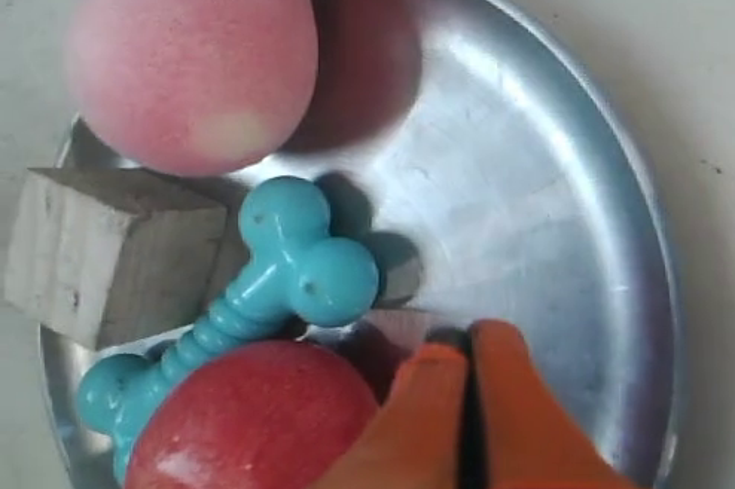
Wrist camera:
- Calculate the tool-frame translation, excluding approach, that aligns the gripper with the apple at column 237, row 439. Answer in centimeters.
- Left by 6 centimeters; down by 7 centimeters.
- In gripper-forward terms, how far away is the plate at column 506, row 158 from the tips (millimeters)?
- ~128 millimeters.
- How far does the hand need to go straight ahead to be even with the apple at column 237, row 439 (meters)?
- ~0.07 meters.
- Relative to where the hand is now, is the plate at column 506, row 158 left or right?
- Right.
